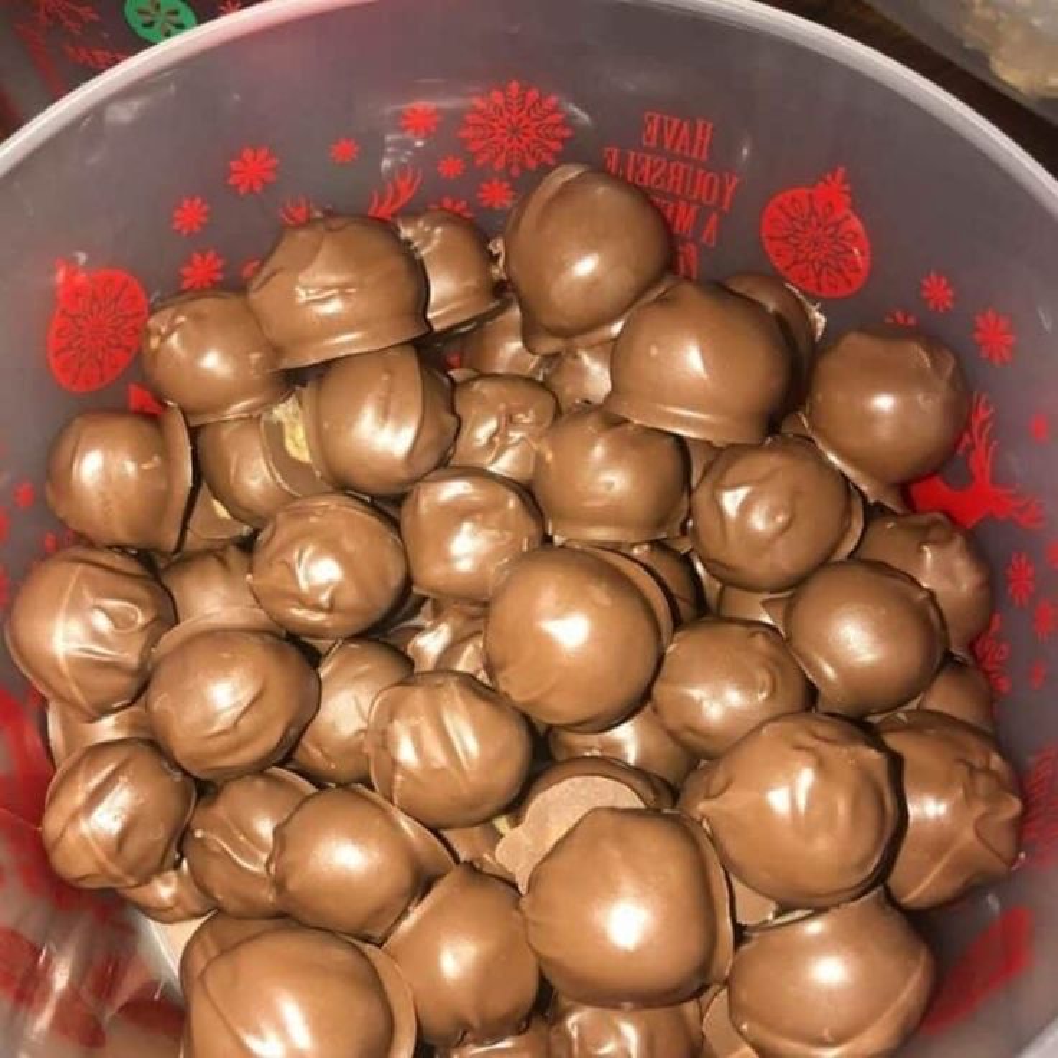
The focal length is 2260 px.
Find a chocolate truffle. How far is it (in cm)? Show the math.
Pixel: (798, 808)
Edges: (686, 785), (896, 828)
Size in pixels = sqrt((896 - 686)^2 + (828 - 785)^2) = 214 px
True size: about 3.5 cm
Distance from the camera = focal length * true size / size in pixels = 2260 * 3.5 / 214 = 37.0 cm
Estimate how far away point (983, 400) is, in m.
0.409
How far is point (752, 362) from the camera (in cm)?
39.8
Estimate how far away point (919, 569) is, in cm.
40.5
